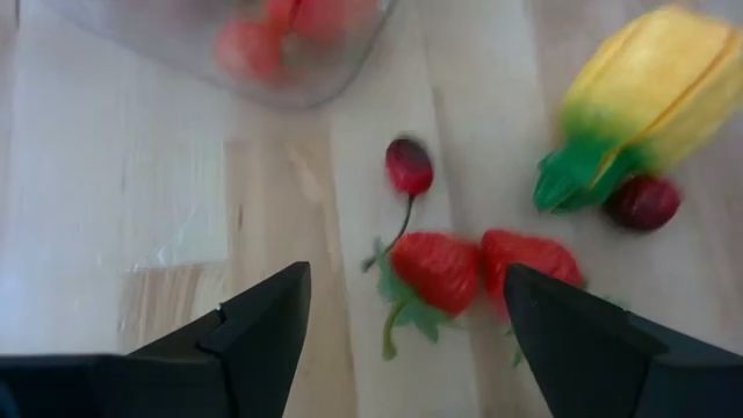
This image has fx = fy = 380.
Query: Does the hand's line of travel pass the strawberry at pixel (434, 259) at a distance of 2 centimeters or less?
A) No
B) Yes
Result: B
